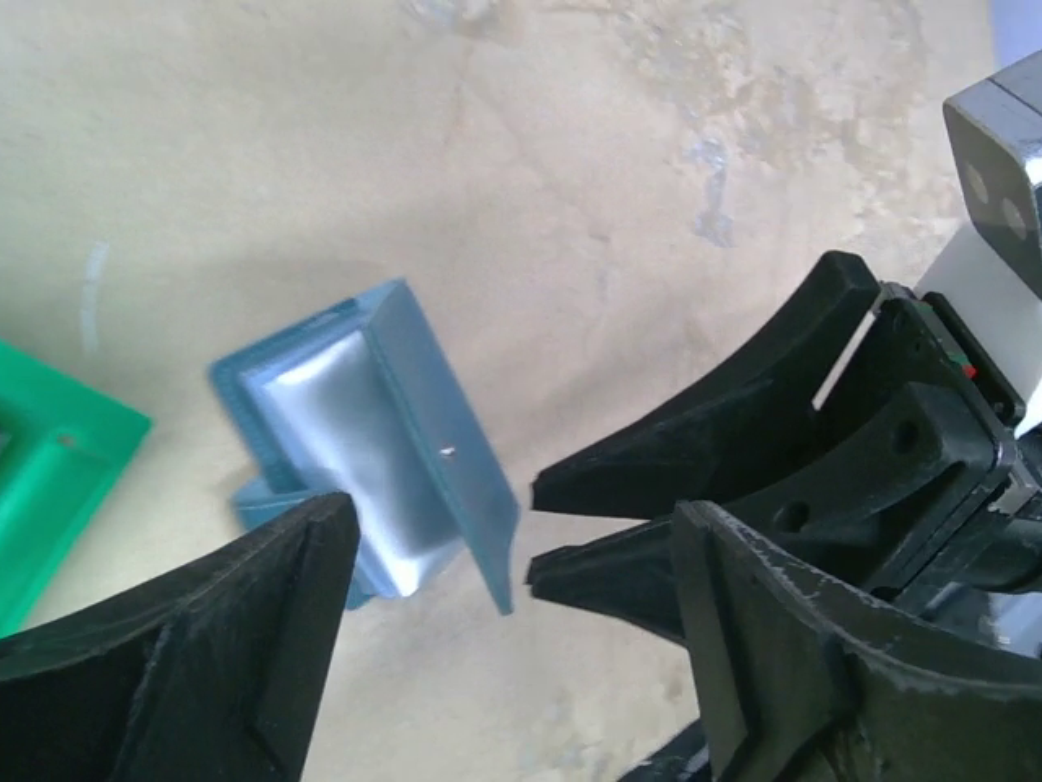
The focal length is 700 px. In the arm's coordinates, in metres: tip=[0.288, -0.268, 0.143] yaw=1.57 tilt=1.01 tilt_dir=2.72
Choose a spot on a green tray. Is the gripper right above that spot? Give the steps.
Green tray: at (70, 430)
Going straight down, the gripper lands at: (350, 478)
Gap right in the picture: about -0.081 m
Gap up in the picture: about 0.017 m
Picture right, in the arm's axes = (cos(yaw), sin(yaw)) = (cos(1.57), sin(1.57)) = (0.001, 1.000)
Picture up, in the arm's axes = (-sin(yaw), cos(yaw)) = (-1.000, 0.001)
Move = gap right * picture right + gap up * picture up = -0.081 * (0.001, 1.000) + 0.017 * (-1.000, 0.001) = (-0.017, -0.081) m
New position = tip + move = (0.288, -0.268) + (-0.017, -0.081) = (0.271, -0.349) m
Length of the move = sqrt((-0.017)^2 + (-0.081)^2) = 0.083 m
Lined up (within 0.02 m)? 0.083 >= 0.02, so no
